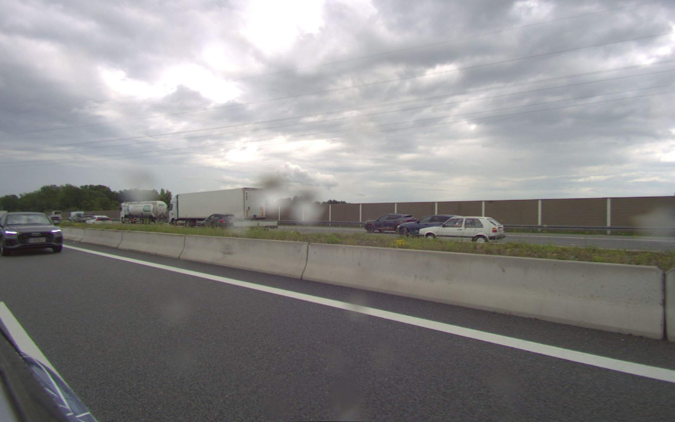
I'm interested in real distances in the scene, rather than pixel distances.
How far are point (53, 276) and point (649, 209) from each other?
3647 cm

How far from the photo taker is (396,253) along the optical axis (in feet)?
21.3

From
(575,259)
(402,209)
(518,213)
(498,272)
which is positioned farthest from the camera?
(402,209)

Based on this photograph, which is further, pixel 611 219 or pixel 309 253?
pixel 611 219

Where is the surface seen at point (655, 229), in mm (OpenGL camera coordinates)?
(23468, -1369, -25448)

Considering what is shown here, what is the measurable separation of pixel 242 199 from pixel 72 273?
78.9ft

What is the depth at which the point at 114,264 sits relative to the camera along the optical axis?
11.0 meters

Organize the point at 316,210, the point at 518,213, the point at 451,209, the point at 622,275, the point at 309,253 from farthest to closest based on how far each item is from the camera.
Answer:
the point at 316,210 > the point at 451,209 > the point at 518,213 > the point at 309,253 > the point at 622,275

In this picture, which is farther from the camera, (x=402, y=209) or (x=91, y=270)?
(x=402, y=209)

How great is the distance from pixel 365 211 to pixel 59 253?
33.5 meters

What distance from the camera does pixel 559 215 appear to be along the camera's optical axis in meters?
31.0

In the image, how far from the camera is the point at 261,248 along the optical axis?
918 centimetres

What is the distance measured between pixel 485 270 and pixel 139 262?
1053 centimetres

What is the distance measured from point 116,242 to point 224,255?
900cm

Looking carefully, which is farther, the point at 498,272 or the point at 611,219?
the point at 611,219

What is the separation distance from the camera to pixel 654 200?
26.9m

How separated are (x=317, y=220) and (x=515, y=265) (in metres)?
44.4

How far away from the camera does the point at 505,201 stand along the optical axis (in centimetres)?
3398

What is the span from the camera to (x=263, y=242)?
907cm

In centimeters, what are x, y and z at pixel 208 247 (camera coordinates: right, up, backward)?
(-384, -115, -1090)

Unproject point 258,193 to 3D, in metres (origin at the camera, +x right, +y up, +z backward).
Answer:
(-6.93, 1.47, -33.12)

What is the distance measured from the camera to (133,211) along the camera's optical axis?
62.6 metres

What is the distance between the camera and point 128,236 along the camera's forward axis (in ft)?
50.3
